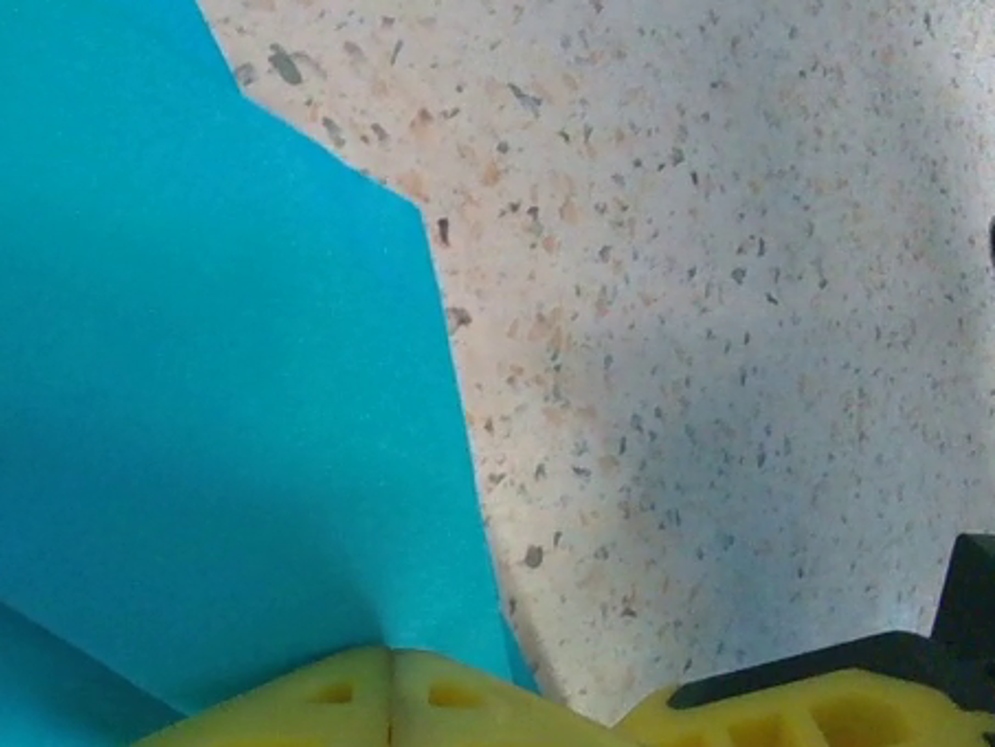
### How far is the cyan-blue paper at <58, 315> displaced sideways from the gripper fingers? In centimetres, please. Roughly is fine. Number only. Use signs: + is right.
-3

